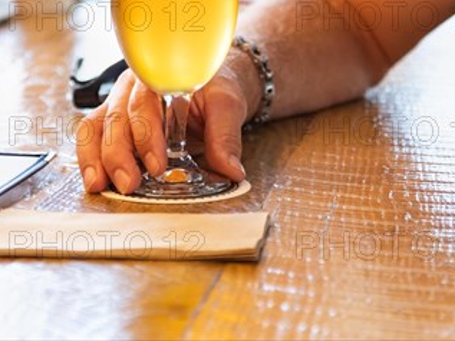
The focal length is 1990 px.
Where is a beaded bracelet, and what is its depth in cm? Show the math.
Pixel: (263, 76)
Endpoints: (250, 42), (264, 122)
Apparent span = sqrt((264 - 250)^2 + (122 - 42)^2) = 81 px
Real span: about 6.0 cm
Depth = focal length * real span / apparent span = 1990 * 6.0 / 81 = 147.4 cm
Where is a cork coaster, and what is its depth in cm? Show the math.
Pixel: (201, 199)
Endpoints: (102, 195), (247, 192)
Apparent span = sqrt((247 - 102)^2 + (195 - 192)^2) = 145 px
Real span: about 9.1 cm
Depth = focal length * real span / apparent span = 1990 * 9.1 / 145 = 124.9 cm
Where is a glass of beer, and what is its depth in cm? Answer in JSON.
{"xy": [175, 9], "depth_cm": 123.3}
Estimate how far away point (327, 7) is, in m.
1.609
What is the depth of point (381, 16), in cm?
162.8
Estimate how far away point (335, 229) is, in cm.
118.0
